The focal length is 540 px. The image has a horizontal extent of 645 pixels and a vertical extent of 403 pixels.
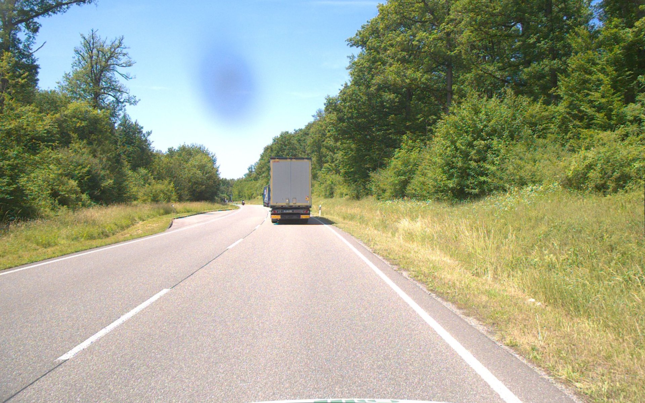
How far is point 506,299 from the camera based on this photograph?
8470mm

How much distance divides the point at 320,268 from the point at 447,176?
18.2 metres

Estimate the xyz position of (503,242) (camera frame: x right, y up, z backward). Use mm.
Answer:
(4913, -1192, -15133)

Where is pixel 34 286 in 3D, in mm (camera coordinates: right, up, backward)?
(-5157, -1485, -9525)

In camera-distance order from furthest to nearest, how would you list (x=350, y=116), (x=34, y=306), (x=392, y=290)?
(x=350, y=116)
(x=392, y=290)
(x=34, y=306)

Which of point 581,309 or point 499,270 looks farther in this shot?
point 499,270

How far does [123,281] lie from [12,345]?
4466 mm

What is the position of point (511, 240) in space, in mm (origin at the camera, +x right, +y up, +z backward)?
(5240, -1140, -15471)

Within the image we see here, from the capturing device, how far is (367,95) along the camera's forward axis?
66380 millimetres

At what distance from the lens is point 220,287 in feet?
30.9

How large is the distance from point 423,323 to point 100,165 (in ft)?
154

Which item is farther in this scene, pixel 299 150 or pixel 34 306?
pixel 299 150

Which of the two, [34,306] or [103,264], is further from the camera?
[103,264]

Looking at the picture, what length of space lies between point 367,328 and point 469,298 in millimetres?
2487

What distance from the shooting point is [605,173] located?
1724 centimetres

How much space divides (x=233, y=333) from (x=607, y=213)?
1133 centimetres

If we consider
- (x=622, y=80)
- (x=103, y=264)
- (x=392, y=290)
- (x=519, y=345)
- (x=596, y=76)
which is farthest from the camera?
(x=622, y=80)

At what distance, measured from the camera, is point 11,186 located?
2658 centimetres

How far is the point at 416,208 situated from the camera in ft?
110

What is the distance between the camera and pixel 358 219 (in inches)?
1439

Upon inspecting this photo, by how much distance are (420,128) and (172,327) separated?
2405 inches

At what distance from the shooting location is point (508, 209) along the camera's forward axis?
19.7m

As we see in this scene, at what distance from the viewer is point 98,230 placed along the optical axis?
86.9 ft
